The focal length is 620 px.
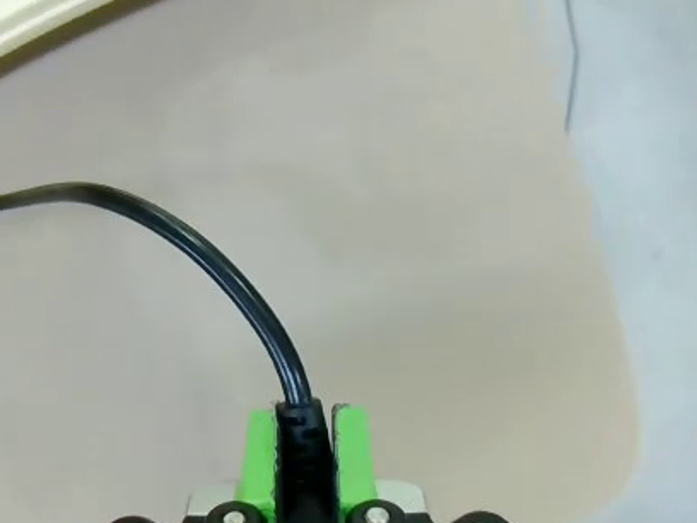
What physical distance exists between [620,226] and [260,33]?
3.553 ft

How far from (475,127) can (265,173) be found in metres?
0.132

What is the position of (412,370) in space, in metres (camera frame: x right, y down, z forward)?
(0.040, 0.067, 0.377)

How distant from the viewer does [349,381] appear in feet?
1.237

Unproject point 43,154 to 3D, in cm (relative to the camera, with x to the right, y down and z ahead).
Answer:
(-20.1, -7.3, 37.3)

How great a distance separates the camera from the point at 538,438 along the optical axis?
0.378 metres

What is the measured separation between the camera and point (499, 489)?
0.379 m

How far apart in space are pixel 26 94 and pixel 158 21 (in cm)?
10.4

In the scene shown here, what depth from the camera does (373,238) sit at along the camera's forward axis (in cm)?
37.4

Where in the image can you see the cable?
[207,258]

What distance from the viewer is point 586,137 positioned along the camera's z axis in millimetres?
1238

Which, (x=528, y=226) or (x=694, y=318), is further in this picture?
(x=694, y=318)

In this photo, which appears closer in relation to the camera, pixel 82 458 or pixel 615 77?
pixel 82 458

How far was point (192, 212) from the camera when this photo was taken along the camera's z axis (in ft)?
1.225

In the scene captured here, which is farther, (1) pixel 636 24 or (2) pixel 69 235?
(1) pixel 636 24

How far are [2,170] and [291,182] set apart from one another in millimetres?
200

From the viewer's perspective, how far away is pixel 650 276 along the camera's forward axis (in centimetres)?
124.3

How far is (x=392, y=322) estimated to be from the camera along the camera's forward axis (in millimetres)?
376
